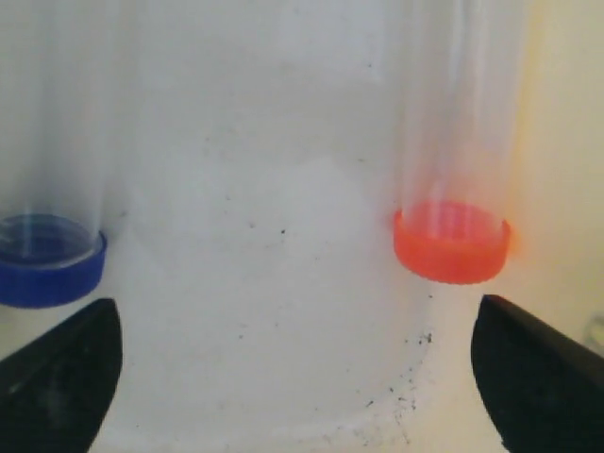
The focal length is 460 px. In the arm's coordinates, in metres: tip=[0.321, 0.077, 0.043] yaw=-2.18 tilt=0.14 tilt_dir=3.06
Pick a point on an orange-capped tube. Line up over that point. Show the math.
Orange-capped tube: at (466, 42)
Spot straight below the gripper: (289, 245)
Offset right in the image ≈ 0.049 m
Offset up in the image ≈ 0.066 m
Image right, in the arm's axes = (cos(yaw), sin(yaw)) = (cos(-2.18), sin(-2.18)) = (-0.572, -0.820)
Image up, in the arm's axes = (-sin(yaw), cos(yaw)) = (0.820, -0.572)
Move = offset right × image right + offset up × image up = 0.049 × (-0.572, -0.820) + 0.066 × (0.820, -0.572) = (0.026, -0.078) m
New position = tip + move = (0.321, 0.077) + (0.026, -0.078) = (0.347, -0.001) m
Length of the move = √(0.026² + (-0.078)²) = 0.082 m
Lined up already (within 0.02 m)? 0.082 ≥ 0.02, so no
